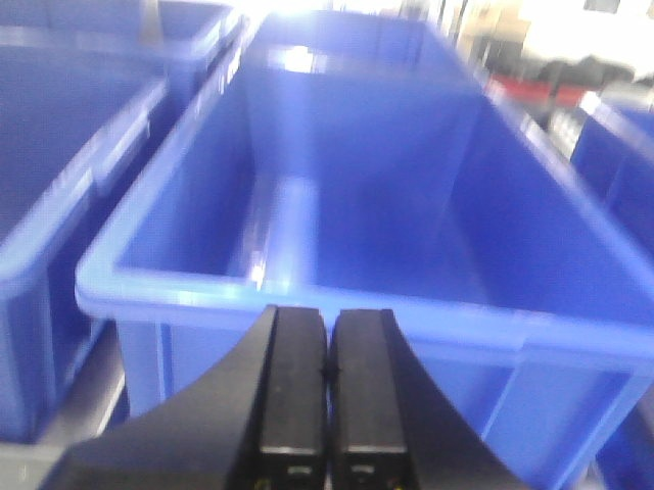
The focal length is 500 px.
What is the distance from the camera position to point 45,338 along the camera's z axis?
1.103 ft

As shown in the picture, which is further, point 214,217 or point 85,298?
point 214,217

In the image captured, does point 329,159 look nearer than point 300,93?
No

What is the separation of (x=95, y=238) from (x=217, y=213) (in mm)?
173

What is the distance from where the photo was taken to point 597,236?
1.250ft

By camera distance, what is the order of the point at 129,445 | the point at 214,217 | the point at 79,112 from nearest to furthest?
the point at 129,445
the point at 214,217
the point at 79,112

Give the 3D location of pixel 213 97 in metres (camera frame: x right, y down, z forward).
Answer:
(-0.107, -0.132, 0.529)

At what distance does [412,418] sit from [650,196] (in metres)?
0.550

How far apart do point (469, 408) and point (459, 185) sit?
0.434 m

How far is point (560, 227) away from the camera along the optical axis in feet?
1.417

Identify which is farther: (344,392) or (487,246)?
(487,246)

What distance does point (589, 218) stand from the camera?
39.7 cm

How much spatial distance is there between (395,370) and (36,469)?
334 millimetres

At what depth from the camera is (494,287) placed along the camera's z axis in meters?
0.545

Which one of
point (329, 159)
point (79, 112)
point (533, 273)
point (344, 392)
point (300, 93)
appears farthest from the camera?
point (329, 159)

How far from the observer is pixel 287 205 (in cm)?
68.2

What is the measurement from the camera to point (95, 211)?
371mm

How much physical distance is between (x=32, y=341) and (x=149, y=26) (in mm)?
623

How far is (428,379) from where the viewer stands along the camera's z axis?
0.307 feet

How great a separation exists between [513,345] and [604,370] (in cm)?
6.7

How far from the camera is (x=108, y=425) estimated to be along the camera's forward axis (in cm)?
36.8

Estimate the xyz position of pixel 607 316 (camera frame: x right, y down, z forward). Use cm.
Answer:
(20.6, 6.6, 35.6)

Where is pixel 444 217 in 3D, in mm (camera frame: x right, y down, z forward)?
(180, -7, 701)
